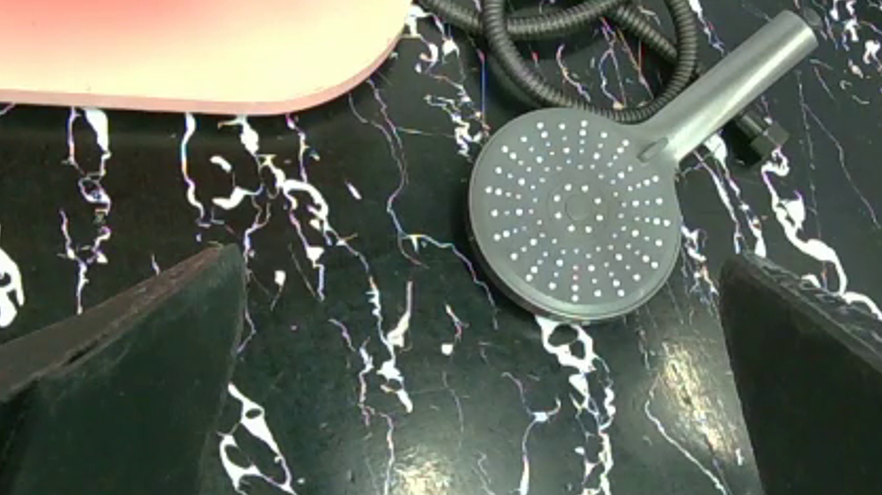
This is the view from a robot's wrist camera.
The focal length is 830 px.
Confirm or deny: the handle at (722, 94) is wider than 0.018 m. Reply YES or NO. YES
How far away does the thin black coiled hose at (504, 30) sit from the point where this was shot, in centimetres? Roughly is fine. 47 cm
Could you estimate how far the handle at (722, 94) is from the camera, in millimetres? 473 mm
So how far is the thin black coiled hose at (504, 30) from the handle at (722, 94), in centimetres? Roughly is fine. 13 cm
